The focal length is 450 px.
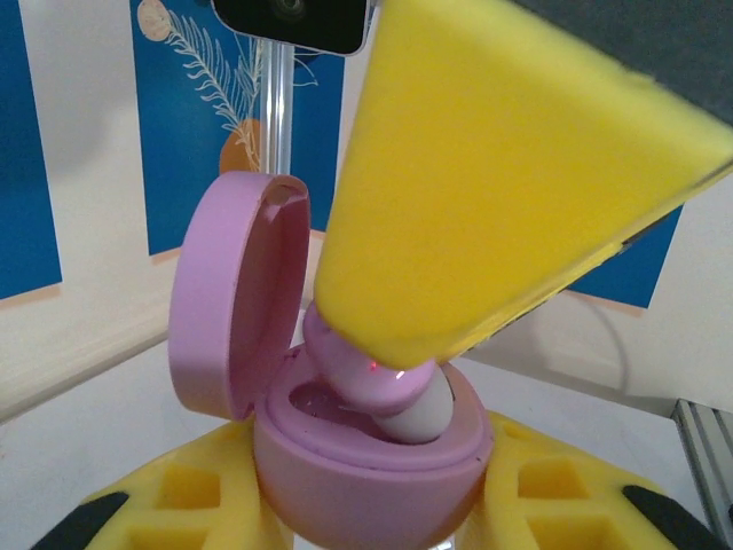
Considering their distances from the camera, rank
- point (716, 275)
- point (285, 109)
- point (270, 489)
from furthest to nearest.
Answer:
point (285, 109), point (716, 275), point (270, 489)

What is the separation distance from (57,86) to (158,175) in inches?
6.55

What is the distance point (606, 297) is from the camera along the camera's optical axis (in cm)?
66.8

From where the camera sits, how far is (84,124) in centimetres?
52.0

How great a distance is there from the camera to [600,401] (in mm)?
636

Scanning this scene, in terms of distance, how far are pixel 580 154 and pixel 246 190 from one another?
49 mm

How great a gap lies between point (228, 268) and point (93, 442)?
1.735 feet

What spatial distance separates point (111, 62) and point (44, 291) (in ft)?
0.930

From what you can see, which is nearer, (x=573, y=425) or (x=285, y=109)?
(x=573, y=425)

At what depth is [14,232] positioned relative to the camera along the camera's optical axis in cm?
48.0

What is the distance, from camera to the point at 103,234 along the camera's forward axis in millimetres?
576

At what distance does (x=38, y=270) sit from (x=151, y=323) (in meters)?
0.195

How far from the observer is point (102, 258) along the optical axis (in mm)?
583

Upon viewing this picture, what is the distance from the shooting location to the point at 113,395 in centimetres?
55.0

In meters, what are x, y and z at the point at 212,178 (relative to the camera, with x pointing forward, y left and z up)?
(0.728, 0.252, 0.153)

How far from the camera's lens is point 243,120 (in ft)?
2.503

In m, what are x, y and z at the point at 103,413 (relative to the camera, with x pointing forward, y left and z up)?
(0.518, 0.307, -0.163)

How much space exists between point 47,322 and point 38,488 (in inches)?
7.86

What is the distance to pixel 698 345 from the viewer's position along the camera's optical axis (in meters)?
0.633

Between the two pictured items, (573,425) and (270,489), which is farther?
(573,425)

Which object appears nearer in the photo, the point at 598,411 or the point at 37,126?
the point at 37,126

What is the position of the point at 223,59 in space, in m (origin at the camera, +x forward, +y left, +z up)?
(0.690, 0.222, 0.330)

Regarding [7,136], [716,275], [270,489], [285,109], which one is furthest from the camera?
[285,109]
